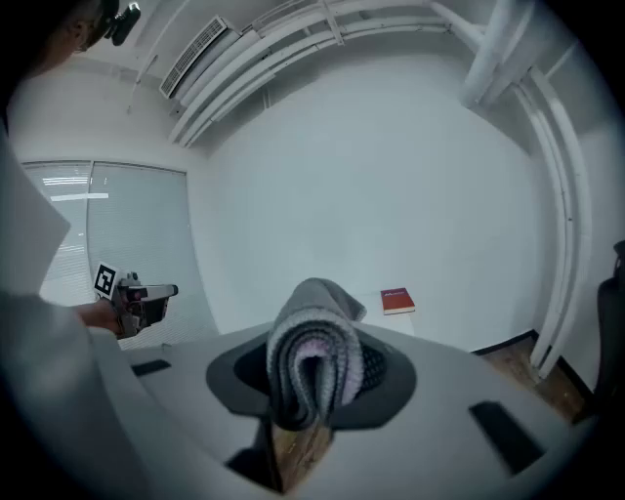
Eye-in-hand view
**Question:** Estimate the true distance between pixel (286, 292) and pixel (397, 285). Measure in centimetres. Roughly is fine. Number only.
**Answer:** 91

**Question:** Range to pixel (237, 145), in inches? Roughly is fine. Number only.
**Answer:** 52

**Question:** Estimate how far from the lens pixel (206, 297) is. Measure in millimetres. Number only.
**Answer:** 1392

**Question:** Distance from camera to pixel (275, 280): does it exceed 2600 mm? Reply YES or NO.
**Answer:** NO

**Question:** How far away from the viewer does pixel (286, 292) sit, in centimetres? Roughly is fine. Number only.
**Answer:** 128

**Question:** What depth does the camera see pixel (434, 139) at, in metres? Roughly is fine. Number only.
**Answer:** 0.67

